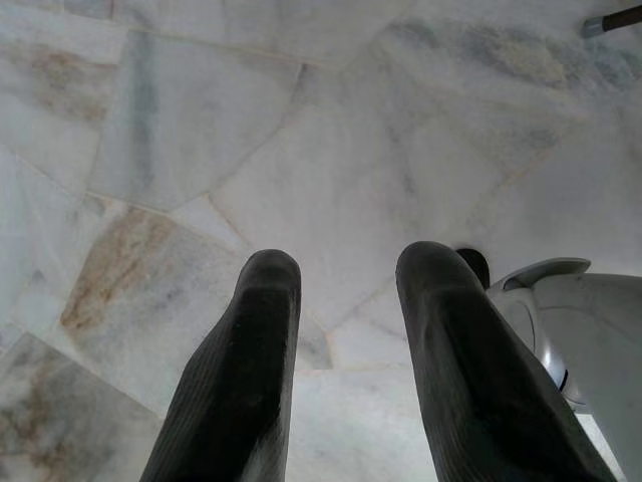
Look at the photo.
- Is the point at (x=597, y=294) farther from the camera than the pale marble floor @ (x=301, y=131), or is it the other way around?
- the pale marble floor @ (x=301, y=131)
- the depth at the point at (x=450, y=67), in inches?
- 26.1 inches
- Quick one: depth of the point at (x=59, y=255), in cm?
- 79.1 centimetres
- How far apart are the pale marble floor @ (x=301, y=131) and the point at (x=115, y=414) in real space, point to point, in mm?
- 617 millimetres
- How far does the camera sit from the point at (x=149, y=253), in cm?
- 75.2 centimetres
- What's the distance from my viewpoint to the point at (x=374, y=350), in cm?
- 67.2 centimetres
